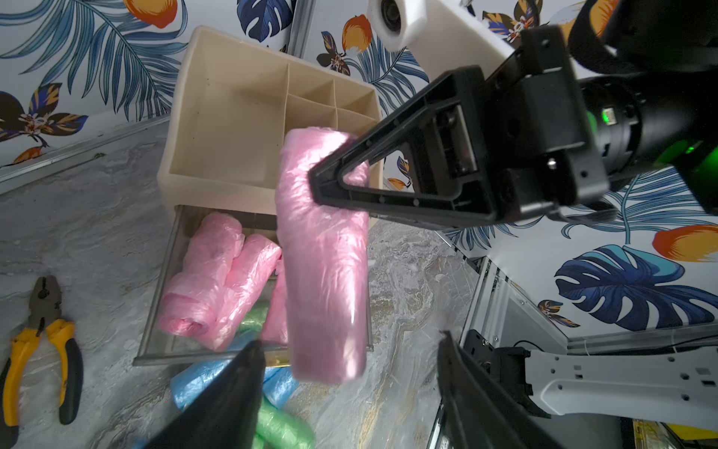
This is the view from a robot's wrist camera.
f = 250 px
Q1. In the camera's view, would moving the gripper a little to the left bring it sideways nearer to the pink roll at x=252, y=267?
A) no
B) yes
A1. B)

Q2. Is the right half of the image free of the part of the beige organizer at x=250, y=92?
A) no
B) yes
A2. B)

